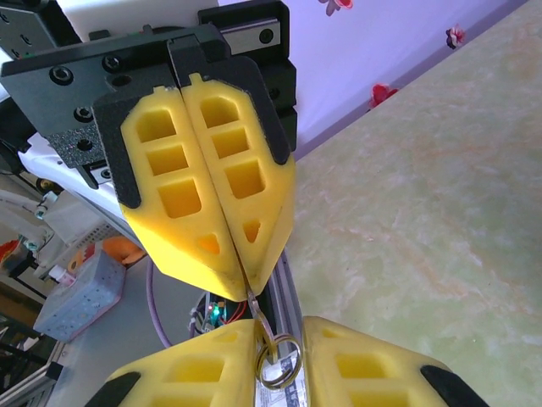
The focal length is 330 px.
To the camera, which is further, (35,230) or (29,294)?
(29,294)

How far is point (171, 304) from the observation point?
1.936ft

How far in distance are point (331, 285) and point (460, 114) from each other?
1.017ft

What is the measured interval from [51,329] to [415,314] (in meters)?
0.751

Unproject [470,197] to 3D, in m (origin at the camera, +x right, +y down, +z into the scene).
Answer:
(0.221, -0.008, 0.366)

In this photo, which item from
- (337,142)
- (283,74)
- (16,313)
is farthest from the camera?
(16,313)

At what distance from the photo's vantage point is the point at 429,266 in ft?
1.112

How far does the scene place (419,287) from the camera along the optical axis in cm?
32.9

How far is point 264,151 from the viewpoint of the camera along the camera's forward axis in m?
0.097

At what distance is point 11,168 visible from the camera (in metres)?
0.372

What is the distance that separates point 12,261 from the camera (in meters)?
2.676

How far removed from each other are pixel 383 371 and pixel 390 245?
33.9 cm

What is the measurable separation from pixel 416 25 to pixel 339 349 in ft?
2.404

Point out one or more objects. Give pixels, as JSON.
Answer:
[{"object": "key", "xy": [257, 312]}]

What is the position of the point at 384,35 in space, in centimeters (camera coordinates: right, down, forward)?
(21.7, -33.1, 64.1)

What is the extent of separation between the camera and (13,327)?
2586 mm

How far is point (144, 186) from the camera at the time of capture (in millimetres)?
90

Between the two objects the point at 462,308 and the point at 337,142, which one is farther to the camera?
the point at 337,142
